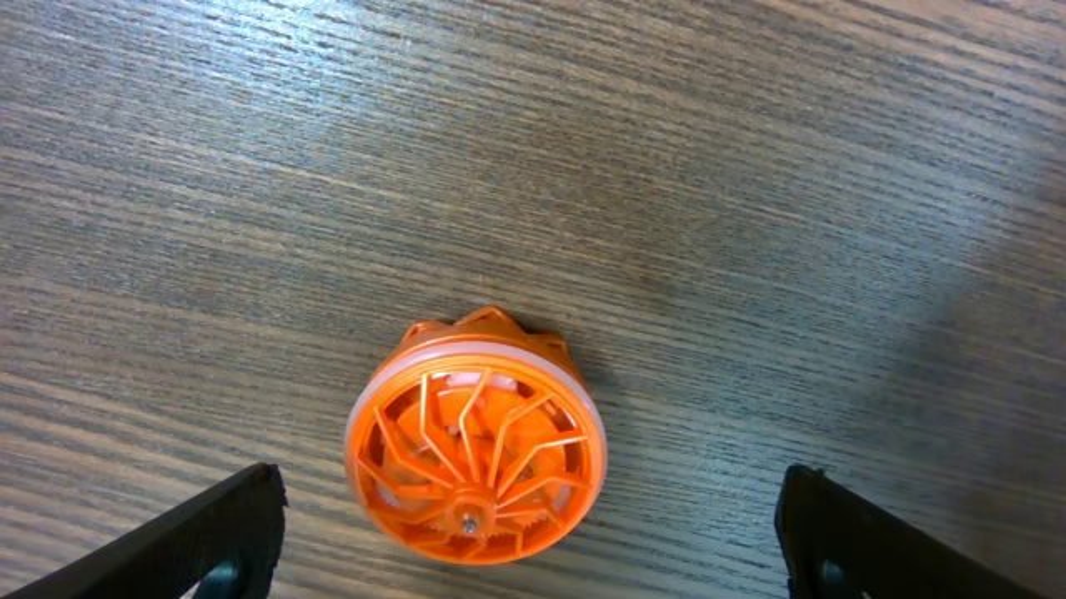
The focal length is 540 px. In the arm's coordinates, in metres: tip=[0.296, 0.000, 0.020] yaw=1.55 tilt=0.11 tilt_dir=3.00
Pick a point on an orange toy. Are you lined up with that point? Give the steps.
Orange toy: at (475, 440)
Going straight down, the gripper lands at: (529, 477)
Error right in the picture ≈ -0.010 m
Error up in the picture ≈ 0.006 m
Picture right, in the arm's axes = (cos(yaw), sin(yaw)) = (cos(1.55), sin(1.55)) = (0.021, 1.000)
Picture up, in the arm's axes = (-sin(yaw), cos(yaw)) = (-1.000, 0.021)
Move = error right × picture right + error up × picture up = -0.010 × (0.021, 1.000) + 0.006 × (-1.000, 0.021) = (-0.006, -0.010) m
Goal = tip + move = (0.296, 0.000) + (-0.006, -0.010) = (0.290, -0.010) m
Distance to move = √((-0.006)² + (-0.010)²) = 0.012 m
Lined up (within 0.02 m)? 0.012 < 0.02, so yes
